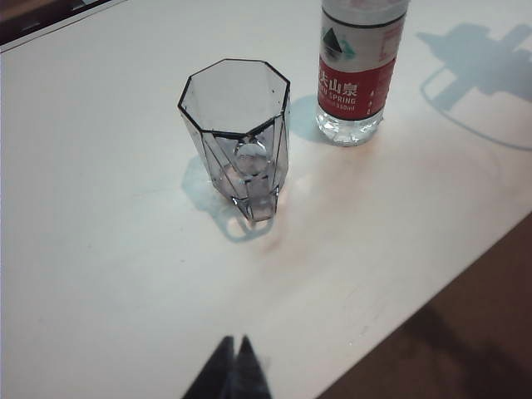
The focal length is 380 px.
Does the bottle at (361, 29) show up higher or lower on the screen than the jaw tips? higher
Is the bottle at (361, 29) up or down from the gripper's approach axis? up
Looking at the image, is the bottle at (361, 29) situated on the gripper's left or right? right
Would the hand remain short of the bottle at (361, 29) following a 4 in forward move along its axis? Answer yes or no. yes
